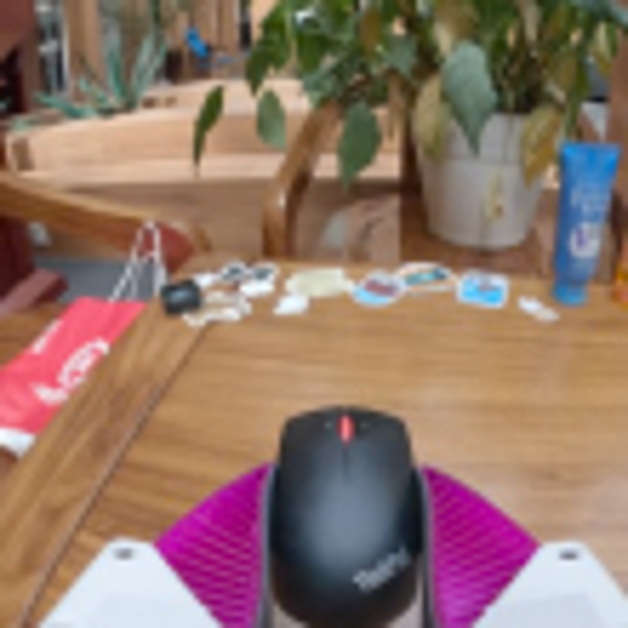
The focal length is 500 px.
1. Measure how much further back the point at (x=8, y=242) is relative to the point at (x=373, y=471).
About 133.6 centimeters.
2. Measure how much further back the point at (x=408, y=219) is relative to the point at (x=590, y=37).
About 45.2 centimeters.
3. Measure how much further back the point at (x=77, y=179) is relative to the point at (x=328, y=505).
About 169.8 centimeters.
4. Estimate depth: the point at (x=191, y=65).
About 586.3 centimeters.
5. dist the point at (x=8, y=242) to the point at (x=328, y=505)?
About 173.7 centimeters.
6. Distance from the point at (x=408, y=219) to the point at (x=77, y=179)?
About 143.0 centimeters.
